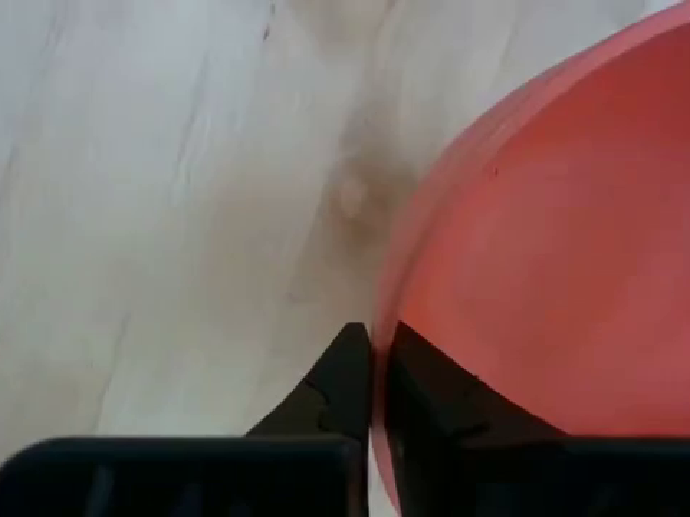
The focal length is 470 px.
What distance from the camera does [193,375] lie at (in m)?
0.16

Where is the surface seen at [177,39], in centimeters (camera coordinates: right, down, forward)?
(-5.4, -7.1, 14.8)

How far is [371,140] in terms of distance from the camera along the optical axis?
0.17 m

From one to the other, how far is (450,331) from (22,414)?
0.14m

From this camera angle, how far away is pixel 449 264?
0.384 ft

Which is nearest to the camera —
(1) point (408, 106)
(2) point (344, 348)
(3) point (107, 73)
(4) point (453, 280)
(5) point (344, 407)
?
(5) point (344, 407)

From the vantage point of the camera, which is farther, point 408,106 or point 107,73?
point 408,106

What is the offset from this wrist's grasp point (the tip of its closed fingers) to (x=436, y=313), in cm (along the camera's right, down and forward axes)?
(1.9, -0.6, 1.0)

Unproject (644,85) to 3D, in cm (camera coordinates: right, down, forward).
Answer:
(6.8, -3.9, 10.9)

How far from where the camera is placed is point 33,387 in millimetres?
147

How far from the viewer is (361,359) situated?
0.08m

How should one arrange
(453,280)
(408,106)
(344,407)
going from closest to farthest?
1. (344,407)
2. (453,280)
3. (408,106)

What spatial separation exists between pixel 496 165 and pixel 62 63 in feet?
0.44

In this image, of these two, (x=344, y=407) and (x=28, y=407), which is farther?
(x=28, y=407)

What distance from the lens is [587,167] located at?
0.12 metres

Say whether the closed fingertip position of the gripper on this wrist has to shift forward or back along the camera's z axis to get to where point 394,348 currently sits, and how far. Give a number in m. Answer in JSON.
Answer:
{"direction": "back", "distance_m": 0.021}

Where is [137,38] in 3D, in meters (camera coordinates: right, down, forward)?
(-0.066, -0.070, 0.145)

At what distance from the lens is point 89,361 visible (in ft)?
0.49

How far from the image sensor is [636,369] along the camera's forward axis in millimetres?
139

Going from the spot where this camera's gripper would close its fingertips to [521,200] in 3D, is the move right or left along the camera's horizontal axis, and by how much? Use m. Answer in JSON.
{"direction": "right", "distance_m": 0.039}

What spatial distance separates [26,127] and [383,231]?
122 mm

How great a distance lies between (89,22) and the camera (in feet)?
0.46

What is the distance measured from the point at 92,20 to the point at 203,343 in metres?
0.11

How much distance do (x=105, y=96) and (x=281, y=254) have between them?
7.6cm

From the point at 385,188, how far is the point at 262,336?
70 mm

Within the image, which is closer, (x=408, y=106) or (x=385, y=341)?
(x=385, y=341)

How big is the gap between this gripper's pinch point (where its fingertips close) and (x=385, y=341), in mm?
19
